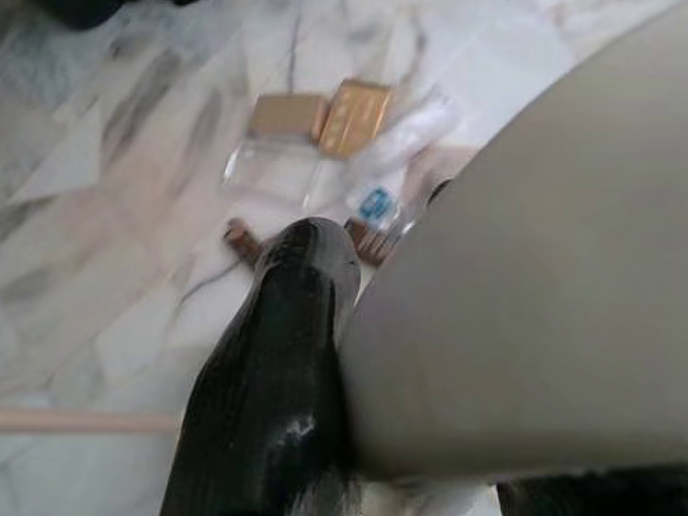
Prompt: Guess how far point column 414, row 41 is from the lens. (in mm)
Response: 918 mm

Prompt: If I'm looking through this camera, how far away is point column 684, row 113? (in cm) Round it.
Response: 6 cm

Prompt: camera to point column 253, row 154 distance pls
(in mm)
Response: 956 mm

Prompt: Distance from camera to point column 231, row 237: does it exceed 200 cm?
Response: No

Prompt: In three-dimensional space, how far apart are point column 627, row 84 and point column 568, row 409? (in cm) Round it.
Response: 4 cm

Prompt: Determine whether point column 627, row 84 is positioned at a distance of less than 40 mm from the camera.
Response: No

